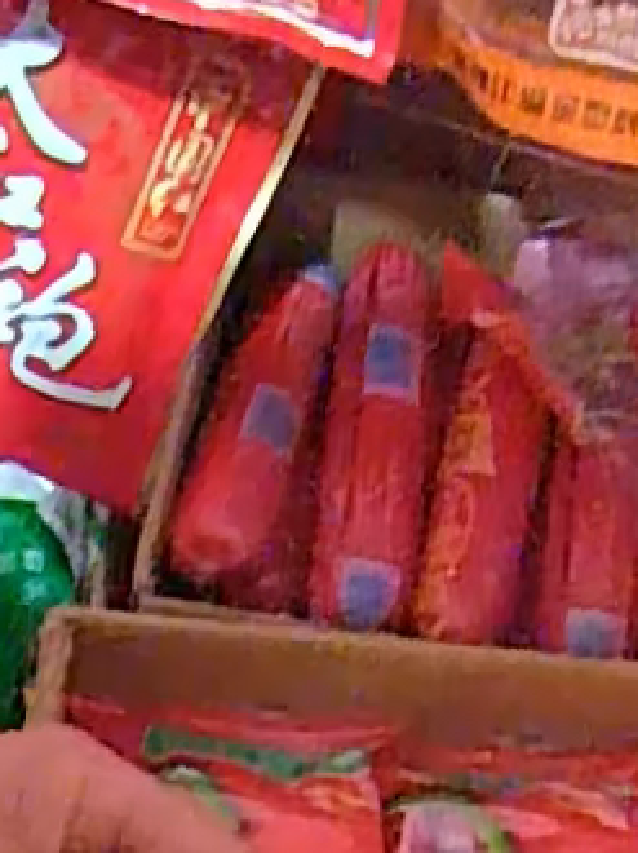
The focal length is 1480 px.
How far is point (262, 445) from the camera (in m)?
0.602
